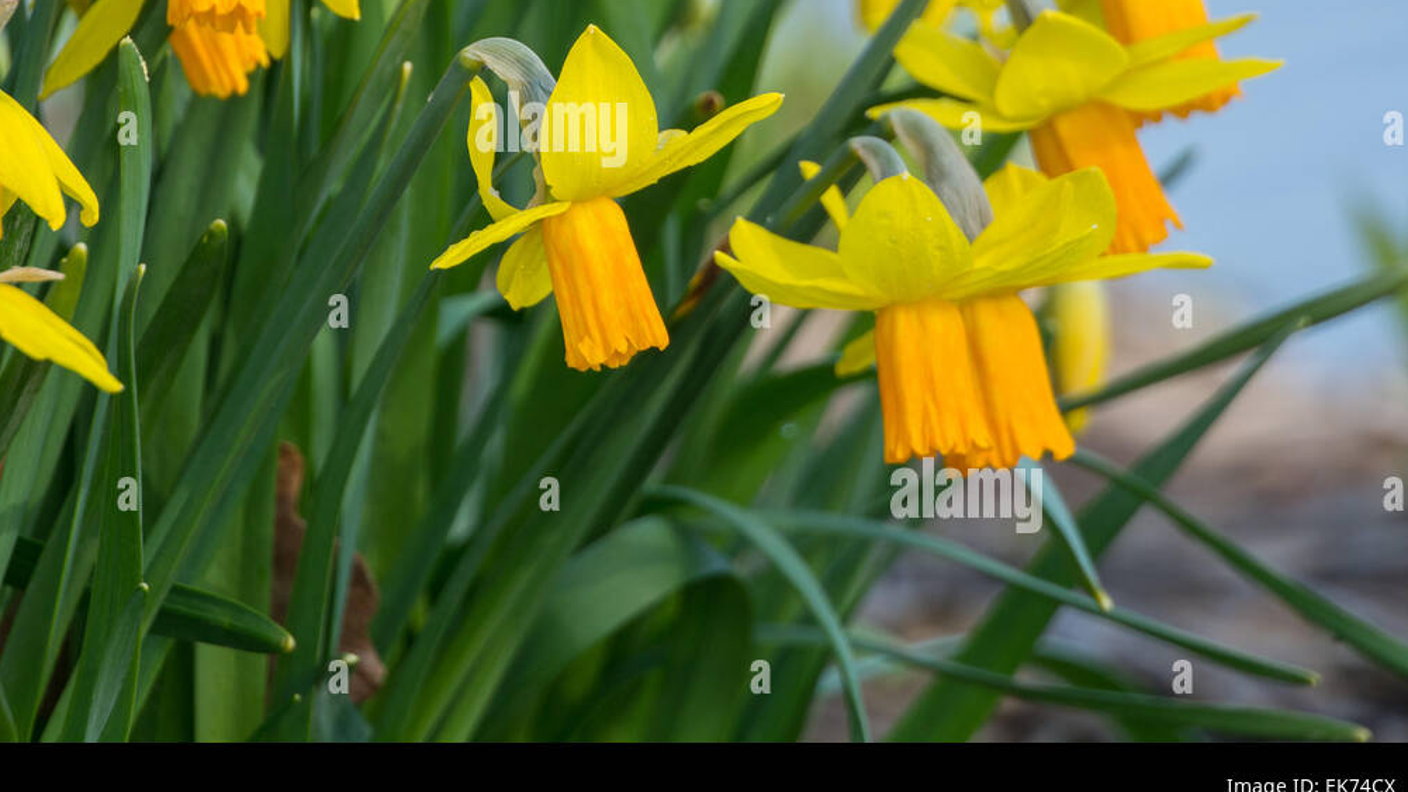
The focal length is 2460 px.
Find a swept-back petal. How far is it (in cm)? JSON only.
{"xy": [595, 121], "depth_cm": 43.3}
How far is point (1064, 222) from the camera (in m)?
0.45
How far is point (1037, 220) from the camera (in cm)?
45.3
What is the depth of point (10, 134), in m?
0.43
